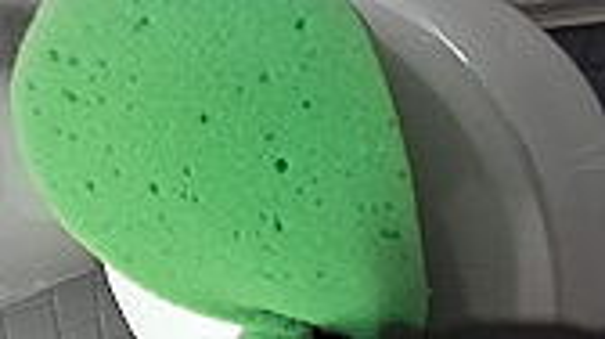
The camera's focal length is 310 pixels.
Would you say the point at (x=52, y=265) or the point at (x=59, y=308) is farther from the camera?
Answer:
point at (x=59, y=308)
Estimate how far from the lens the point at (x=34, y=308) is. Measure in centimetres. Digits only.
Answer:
63.1
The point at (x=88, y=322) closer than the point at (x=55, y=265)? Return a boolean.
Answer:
False
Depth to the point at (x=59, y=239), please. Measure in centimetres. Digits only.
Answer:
47.9
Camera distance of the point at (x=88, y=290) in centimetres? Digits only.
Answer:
69.8
